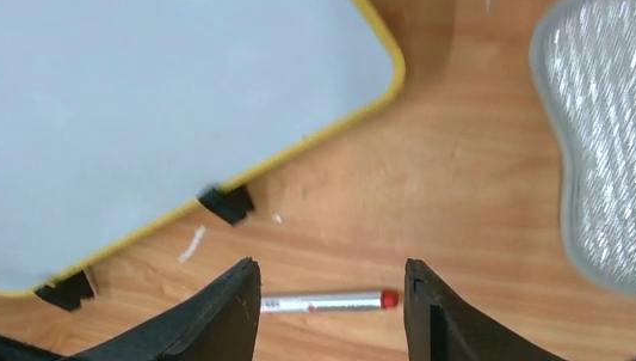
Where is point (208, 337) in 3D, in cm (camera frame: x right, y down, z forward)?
(-2.0, 2.9, 9.5)

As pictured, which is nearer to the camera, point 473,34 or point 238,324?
point 238,324

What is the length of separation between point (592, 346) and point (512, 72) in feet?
0.48

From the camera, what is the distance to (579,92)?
0.24 metres

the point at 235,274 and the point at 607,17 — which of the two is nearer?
the point at 235,274

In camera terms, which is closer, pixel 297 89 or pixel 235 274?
pixel 235 274

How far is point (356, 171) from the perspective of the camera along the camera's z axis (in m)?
0.30

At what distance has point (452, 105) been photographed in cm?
27.9

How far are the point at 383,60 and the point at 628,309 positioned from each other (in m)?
0.17

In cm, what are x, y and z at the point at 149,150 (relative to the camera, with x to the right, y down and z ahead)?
(-9.2, -1.6, 28.9)

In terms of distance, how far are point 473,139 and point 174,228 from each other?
214mm

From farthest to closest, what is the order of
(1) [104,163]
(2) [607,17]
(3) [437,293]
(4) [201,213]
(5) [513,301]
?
(4) [201,213] > (1) [104,163] > (5) [513,301] > (2) [607,17] > (3) [437,293]

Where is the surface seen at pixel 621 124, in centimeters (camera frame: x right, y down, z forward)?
(14.0, -2.6, 22.8)

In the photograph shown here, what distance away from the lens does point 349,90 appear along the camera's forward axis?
0.26 metres

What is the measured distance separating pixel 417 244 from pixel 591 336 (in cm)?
10.2

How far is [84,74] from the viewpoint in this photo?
250 millimetres

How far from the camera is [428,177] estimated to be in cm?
28.6

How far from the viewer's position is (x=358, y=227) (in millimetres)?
306

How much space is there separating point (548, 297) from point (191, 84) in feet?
0.69

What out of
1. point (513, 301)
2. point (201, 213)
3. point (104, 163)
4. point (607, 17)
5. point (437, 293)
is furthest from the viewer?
point (201, 213)

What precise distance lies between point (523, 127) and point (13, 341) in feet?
1.47

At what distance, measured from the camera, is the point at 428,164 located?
0.937ft

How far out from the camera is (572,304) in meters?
0.25
